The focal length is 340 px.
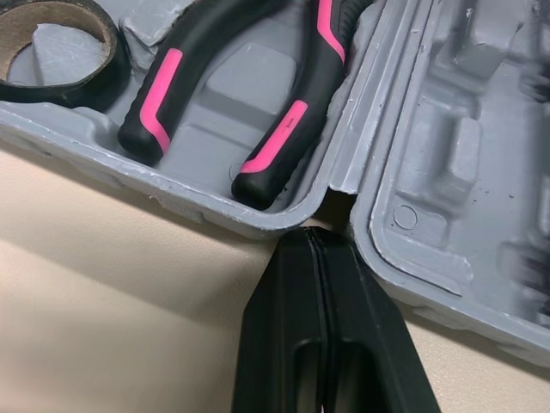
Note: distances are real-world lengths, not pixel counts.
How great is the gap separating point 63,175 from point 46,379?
0.054m

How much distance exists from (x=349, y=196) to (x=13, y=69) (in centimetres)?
10.7

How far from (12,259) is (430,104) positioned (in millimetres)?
134

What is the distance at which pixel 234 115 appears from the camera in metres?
0.104

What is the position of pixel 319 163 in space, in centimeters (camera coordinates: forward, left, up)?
(8.5, -1.0, 1.1)

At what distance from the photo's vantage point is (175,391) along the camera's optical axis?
84 mm

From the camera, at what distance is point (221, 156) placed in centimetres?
10.0

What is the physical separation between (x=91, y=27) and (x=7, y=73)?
28 mm

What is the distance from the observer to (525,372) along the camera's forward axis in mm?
94

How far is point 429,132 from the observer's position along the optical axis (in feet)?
0.356

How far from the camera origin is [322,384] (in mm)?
59

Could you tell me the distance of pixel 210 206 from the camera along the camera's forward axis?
7.8 centimetres

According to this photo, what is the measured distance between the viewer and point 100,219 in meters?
0.096

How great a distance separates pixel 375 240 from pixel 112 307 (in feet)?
0.228

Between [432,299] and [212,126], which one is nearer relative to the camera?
[432,299]

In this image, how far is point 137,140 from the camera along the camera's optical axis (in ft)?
0.281

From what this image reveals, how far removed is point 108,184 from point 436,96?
0.109 meters

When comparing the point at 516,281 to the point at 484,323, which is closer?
the point at 484,323

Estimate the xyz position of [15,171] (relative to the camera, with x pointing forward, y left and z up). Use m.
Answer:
(0.097, 0.077, 0.011)

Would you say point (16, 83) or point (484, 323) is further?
point (16, 83)

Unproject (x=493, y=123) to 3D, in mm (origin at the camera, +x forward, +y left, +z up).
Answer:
(115, -73, 29)
